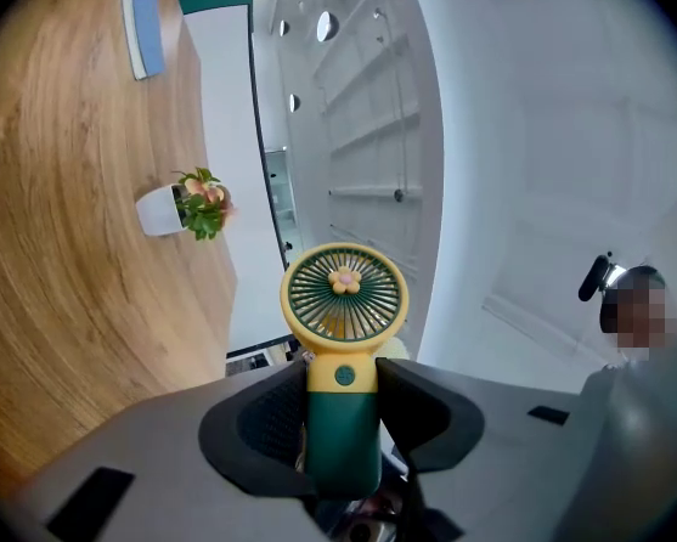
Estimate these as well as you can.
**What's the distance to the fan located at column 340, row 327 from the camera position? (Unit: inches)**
Approximately 3.7 in.

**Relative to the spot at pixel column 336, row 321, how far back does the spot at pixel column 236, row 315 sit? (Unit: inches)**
Approximately 31.8 in.

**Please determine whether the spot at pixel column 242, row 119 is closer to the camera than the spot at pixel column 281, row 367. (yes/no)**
No.

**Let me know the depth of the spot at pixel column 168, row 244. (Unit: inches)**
Approximately 10.2 in.

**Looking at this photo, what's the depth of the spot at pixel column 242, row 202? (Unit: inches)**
Approximately 28.4 in.

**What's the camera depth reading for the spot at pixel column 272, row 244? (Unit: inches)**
Approximately 32.7 in.

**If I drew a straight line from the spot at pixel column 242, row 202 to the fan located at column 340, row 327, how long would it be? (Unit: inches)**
Approximately 32.4 in.

